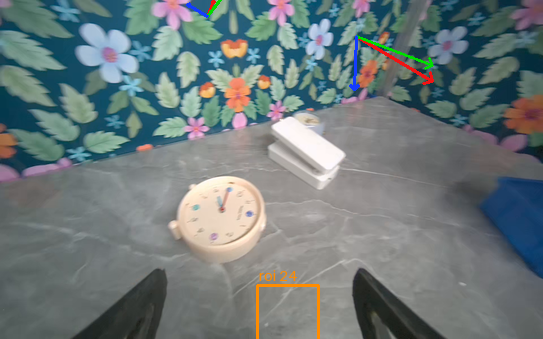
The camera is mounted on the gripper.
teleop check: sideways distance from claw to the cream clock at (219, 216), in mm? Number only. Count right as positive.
-57
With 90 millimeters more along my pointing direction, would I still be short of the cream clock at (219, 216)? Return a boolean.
true
